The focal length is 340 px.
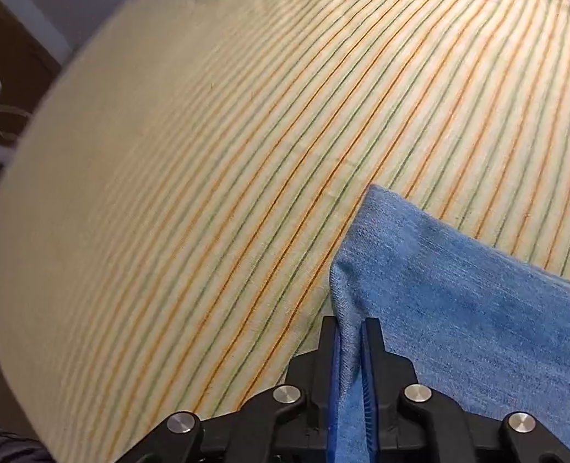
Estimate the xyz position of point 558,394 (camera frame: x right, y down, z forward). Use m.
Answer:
(0.118, 0.074, 0.102)

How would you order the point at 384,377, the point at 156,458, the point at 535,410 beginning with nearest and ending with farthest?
the point at 156,458 < the point at 384,377 < the point at 535,410

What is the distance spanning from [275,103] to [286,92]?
11mm

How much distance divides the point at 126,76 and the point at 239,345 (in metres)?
0.27

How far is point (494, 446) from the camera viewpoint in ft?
0.18

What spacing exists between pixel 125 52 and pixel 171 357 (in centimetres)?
31.5

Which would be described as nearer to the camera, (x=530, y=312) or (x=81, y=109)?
(x=530, y=312)

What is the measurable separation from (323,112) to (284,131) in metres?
0.03

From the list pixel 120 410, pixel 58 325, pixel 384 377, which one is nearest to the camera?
pixel 384 377

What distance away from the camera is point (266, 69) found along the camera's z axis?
0.22 meters

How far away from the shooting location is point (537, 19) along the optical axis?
0.17 metres

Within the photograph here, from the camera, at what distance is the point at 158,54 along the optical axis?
27.4 centimetres

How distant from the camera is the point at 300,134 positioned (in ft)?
0.61

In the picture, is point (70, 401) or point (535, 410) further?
point (70, 401)

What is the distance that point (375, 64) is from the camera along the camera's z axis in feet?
0.63

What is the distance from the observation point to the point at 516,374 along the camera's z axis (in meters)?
0.11

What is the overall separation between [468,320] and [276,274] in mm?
91

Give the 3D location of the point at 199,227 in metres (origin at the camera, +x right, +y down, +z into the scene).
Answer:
(-0.048, -0.003, 0.186)

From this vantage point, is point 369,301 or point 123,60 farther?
point 123,60

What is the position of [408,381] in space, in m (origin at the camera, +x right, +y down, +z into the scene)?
(0.032, 0.040, 0.081)

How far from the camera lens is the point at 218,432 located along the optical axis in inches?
2.77

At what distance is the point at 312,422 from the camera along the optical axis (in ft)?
0.23

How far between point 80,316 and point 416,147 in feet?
0.76
